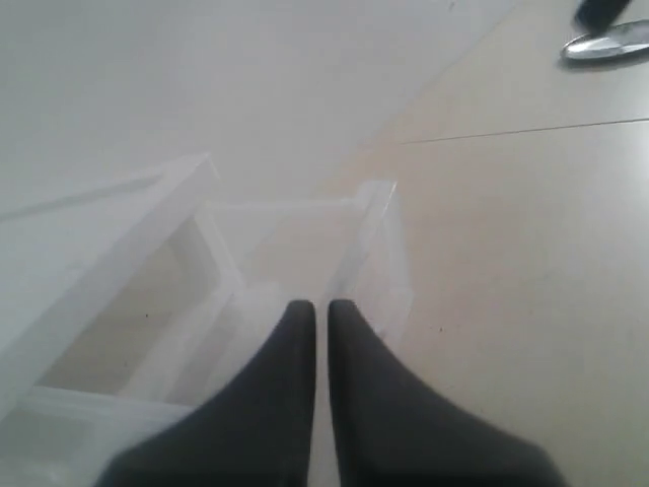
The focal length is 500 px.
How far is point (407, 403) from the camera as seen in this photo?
0.071 meters

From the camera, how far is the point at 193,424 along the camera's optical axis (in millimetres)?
68

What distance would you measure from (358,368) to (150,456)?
0.037 m

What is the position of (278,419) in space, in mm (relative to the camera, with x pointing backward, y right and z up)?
(-66, -6, -26)

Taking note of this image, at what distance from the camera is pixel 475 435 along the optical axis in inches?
2.31

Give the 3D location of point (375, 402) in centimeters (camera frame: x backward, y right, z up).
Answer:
(-7.1, 0.8, -2.6)

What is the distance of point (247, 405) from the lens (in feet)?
0.231

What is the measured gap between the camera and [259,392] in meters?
0.075

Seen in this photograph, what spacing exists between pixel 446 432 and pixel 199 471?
2.9 centimetres

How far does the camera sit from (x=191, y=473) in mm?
50

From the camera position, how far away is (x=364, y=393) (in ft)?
0.248

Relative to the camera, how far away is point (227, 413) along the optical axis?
6.8 centimetres
